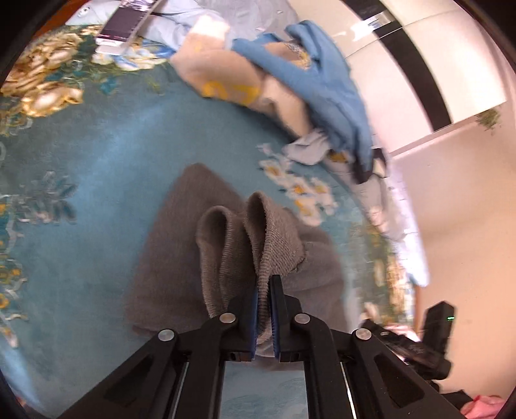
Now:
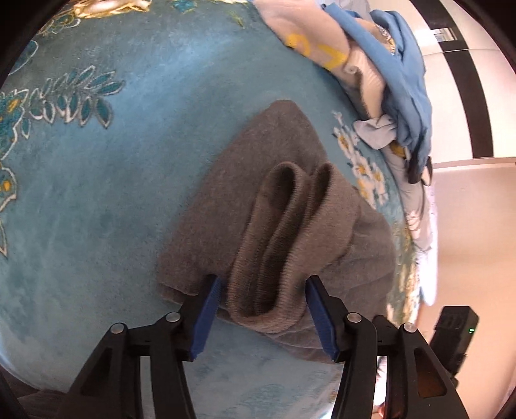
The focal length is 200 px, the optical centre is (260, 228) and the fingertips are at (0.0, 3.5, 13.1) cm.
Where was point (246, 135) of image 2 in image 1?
[167, 206]
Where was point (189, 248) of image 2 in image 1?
[145, 296]
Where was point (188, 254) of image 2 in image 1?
[146, 301]
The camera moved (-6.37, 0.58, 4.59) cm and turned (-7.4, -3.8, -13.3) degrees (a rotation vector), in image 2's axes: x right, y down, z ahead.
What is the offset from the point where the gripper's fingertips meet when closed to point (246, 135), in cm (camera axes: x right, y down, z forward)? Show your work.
In image 1: (167, 206)
Lens distortion: too large to triangulate
Depth by eye ~ 15.0 cm
Right of the camera ~ -1.1 cm
Down from the camera ~ -7.6 cm
Offset = (right, down, depth) - fingertips = (-1.1, -7.6, 15.0) - (0.0, 3.5, 13.1) = (-1.1, -11.1, 1.9) cm
Would the fingertips close on that exact spot? no
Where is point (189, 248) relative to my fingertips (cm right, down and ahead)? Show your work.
In image 1: (145, 296)
Lens distortion: too large to triangulate
Depth by eye ~ 12.1 cm
Right of the camera ~ -4.5 cm
Down from the camera ~ 1.2 cm
Offset = (right, down, depth) - fingertips = (-4.5, 1.2, 12.1) - (0.0, 3.5, 13.1) = (-4.5, -2.3, -1.0) cm
Would the fingertips close on that exact spot? no
